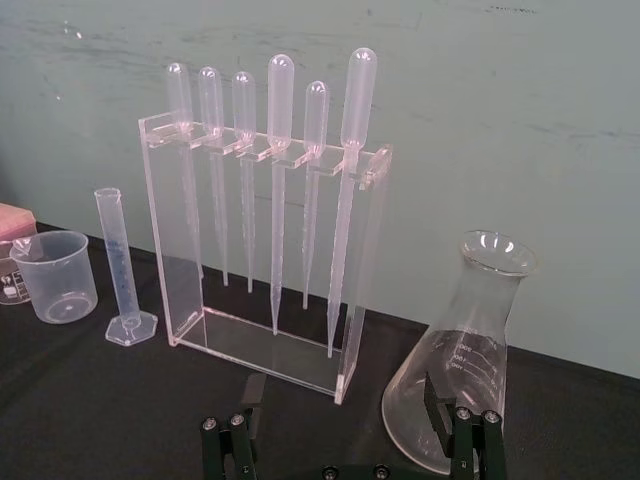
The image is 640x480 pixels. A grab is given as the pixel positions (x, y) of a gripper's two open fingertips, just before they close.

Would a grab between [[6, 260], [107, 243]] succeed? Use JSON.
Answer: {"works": false, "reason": "slips"}

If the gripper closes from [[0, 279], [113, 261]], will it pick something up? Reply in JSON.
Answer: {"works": true}

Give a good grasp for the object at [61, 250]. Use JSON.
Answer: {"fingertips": [[5, 287], [106, 261]]}

